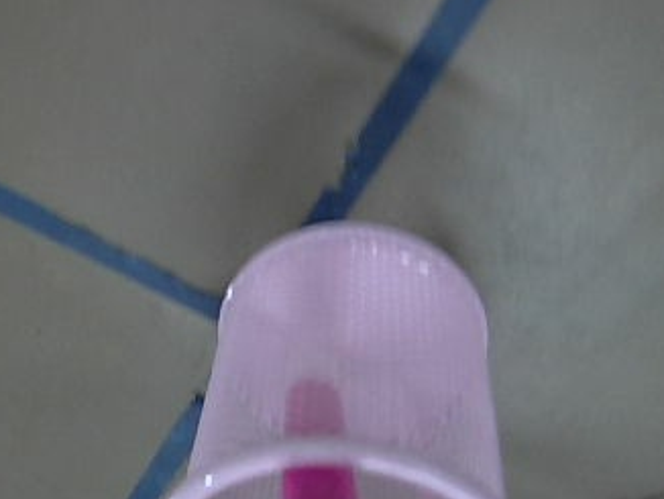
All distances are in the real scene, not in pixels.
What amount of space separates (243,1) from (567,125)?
91 millimetres

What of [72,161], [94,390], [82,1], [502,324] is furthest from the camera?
[94,390]

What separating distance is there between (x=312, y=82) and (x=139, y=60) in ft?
0.15

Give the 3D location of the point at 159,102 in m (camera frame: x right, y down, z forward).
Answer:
(-0.048, -0.041, 0.258)

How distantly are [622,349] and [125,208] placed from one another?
0.506 feet

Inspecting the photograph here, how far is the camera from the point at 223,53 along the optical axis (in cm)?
25.0

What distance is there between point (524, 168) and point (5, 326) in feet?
0.56

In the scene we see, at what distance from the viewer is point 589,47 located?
0.25 meters

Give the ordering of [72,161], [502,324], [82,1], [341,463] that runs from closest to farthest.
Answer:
[341,463], [82,1], [72,161], [502,324]

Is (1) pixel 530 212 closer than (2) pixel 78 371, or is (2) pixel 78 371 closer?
(1) pixel 530 212

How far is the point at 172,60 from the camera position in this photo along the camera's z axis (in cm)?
25.1

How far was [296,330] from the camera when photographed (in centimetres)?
23.5

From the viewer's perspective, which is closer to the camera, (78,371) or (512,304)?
(512,304)

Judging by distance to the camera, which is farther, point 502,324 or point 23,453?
point 23,453

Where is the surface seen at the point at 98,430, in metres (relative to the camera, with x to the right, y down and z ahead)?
(-0.082, 0.064, 0.323)

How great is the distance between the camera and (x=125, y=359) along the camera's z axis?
0.31 meters

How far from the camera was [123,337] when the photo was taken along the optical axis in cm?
30.0

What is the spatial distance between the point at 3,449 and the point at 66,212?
106mm

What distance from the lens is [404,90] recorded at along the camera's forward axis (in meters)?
0.25

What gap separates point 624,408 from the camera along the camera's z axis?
30.5cm

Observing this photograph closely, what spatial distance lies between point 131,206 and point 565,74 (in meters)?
0.12

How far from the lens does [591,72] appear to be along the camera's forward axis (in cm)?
25.0

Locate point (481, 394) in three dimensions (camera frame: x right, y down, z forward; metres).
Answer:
(0.037, 0.036, 0.241)
